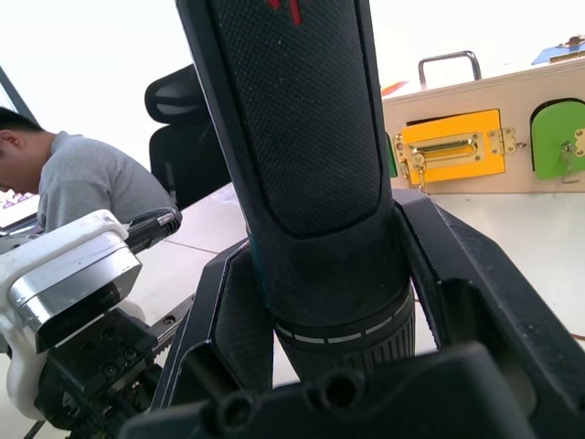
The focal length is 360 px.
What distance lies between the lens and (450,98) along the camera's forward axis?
1.321 ft

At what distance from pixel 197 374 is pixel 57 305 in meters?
0.082

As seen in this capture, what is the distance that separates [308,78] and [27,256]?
0.374ft

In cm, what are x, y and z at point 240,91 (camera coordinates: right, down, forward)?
(-0.9, -2.1, 5.9)

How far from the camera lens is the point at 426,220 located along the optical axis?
2.80 inches

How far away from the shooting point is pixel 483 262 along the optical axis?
0.199ft

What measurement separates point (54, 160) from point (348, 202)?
3.362 feet

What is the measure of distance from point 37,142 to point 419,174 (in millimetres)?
1027

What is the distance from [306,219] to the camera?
0.220ft

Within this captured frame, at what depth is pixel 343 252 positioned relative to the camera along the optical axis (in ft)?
0.231

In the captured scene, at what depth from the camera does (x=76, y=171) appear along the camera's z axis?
876 mm

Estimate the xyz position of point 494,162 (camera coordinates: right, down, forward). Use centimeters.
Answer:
(23.3, -6.3, 41.1)

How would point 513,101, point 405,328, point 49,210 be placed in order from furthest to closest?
point 49,210
point 513,101
point 405,328

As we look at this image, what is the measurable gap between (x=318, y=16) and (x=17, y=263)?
0.121 metres

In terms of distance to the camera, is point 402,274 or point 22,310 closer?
point 402,274

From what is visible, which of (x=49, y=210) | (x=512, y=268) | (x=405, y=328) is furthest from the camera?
(x=49, y=210)

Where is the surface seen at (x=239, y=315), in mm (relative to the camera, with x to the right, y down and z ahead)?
(-11, 20, 72)

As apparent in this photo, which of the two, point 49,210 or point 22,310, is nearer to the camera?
point 22,310

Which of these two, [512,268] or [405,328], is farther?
[405,328]

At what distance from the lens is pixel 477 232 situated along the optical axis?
0.068 m

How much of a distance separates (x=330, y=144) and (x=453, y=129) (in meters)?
0.403

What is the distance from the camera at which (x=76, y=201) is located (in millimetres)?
855

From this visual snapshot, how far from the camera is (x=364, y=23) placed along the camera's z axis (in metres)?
0.061
